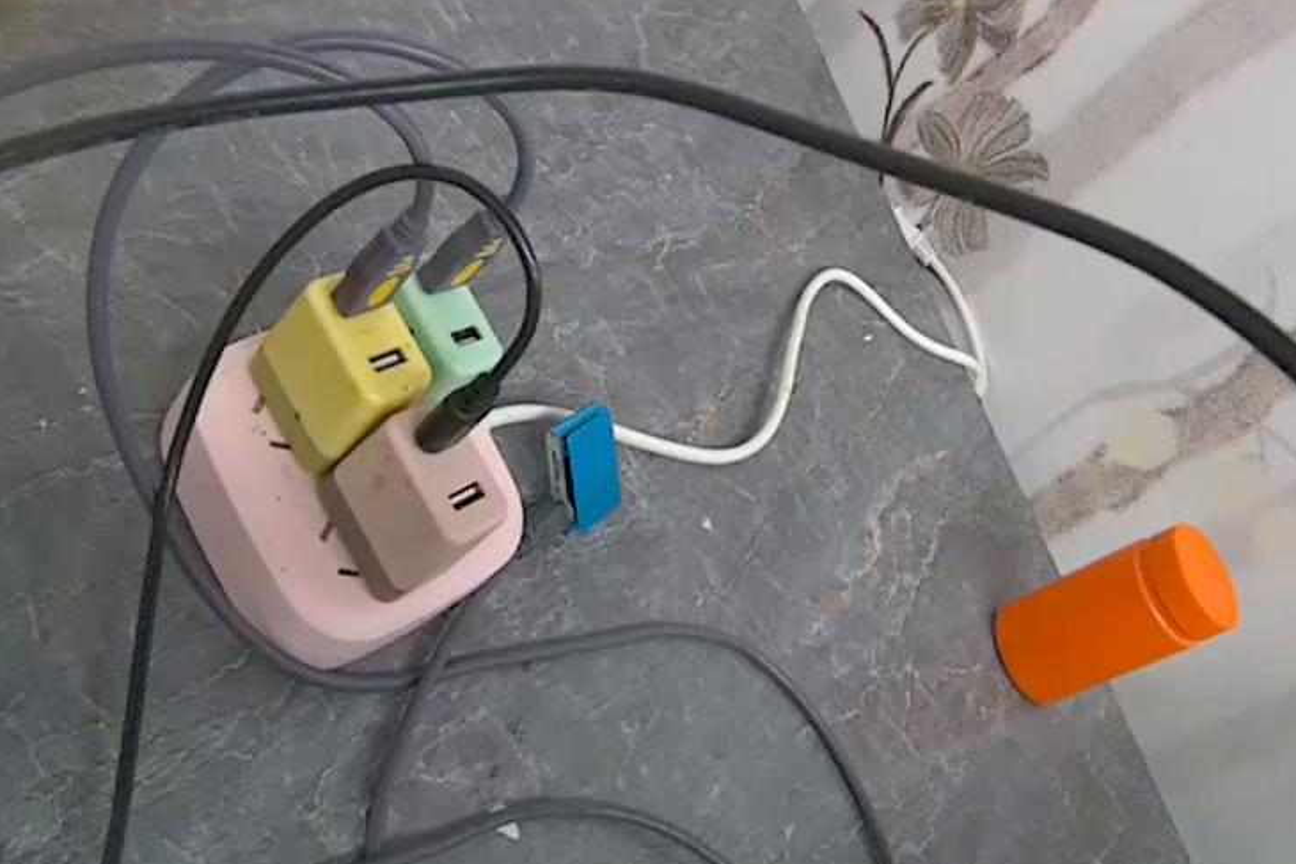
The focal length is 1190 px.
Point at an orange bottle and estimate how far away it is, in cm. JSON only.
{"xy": [1140, 605], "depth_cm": 57.9}
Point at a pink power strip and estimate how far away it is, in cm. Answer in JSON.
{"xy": [252, 510], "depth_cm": 34.2}
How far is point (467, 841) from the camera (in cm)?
37.5
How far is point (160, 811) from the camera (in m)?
0.317
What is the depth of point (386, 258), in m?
0.321
